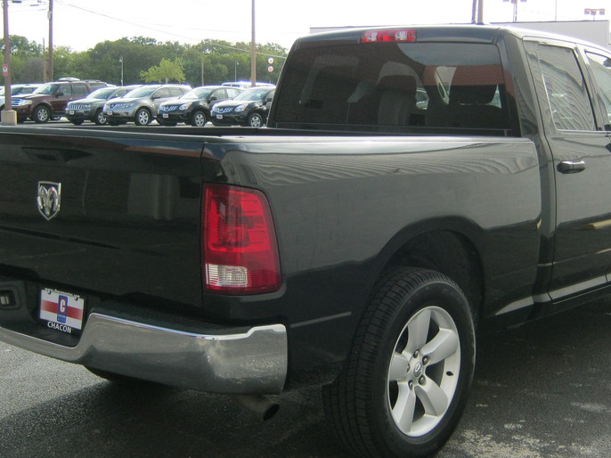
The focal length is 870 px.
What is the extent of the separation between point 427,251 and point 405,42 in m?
1.38

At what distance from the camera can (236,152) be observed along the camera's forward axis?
9.40ft

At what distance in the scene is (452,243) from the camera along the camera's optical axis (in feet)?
12.6

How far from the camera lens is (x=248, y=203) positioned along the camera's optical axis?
9.45ft

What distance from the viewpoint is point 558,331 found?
5.61 meters

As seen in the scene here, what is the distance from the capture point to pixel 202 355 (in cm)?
287

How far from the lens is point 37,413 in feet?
13.6

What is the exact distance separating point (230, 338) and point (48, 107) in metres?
38.3

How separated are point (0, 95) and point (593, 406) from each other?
137ft

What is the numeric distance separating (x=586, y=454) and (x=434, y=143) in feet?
4.73

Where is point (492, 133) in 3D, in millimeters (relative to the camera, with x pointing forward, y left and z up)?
(4322, -928, 476)

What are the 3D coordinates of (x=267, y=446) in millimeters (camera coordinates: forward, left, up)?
(3736, 160, -923)

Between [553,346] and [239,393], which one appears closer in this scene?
[239,393]

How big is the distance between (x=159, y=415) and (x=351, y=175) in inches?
64.5

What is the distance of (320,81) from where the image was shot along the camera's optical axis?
16.6 feet

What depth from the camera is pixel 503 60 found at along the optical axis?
4268mm

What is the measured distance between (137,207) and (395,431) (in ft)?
4.29

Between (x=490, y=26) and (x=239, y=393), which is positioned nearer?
(x=239, y=393)

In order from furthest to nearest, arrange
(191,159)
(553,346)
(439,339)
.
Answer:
1. (553,346)
2. (439,339)
3. (191,159)

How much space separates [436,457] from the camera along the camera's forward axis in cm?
365

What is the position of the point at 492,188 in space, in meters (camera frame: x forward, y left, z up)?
(3.89, -0.83, 0.18)

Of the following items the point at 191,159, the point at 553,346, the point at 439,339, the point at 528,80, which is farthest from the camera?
the point at 553,346

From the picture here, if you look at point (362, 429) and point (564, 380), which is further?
point (564, 380)
